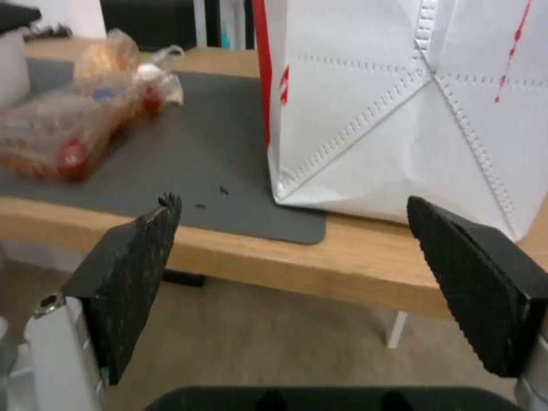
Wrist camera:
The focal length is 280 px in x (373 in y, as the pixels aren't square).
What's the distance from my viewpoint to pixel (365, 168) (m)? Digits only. 0.223
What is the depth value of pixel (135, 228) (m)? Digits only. 0.096
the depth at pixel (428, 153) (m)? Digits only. 0.204
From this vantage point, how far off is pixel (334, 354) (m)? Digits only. 1.032
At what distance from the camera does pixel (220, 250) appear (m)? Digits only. 0.233
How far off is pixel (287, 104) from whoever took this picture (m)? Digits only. 0.226
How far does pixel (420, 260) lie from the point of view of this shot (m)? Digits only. 0.222
